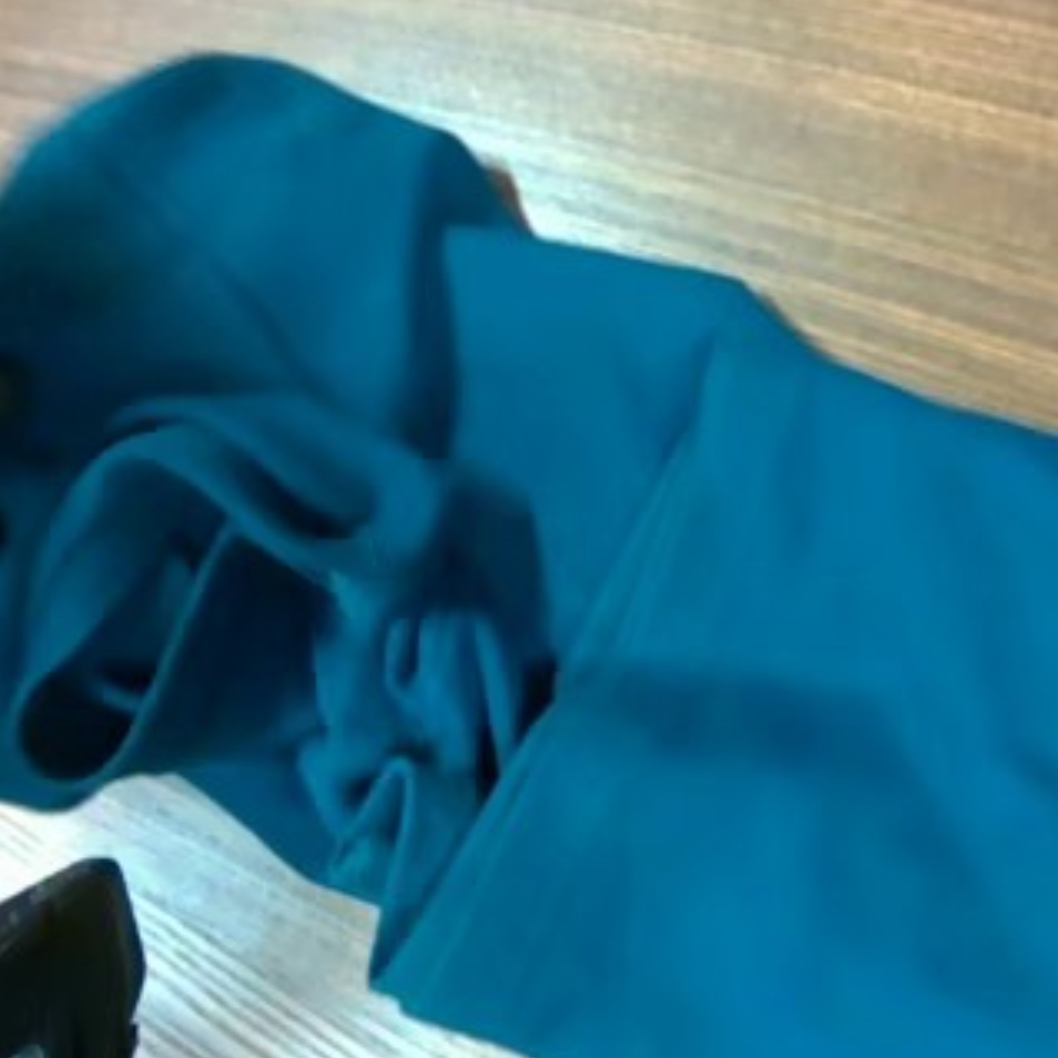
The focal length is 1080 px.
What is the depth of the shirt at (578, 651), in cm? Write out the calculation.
Physical span ≈ 21.8 cm
Endpoints: (420, 1019), (737, 282)
Span in the image = sqrt((737 - 420)^2 + (1019 - 282)^2) = 802 px
Depth = focal length * physical span / span in the image = 1080 * 21.8 / 802 = 29.4 cm
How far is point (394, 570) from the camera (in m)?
0.295
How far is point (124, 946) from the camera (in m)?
0.092
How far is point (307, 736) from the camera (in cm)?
32.0
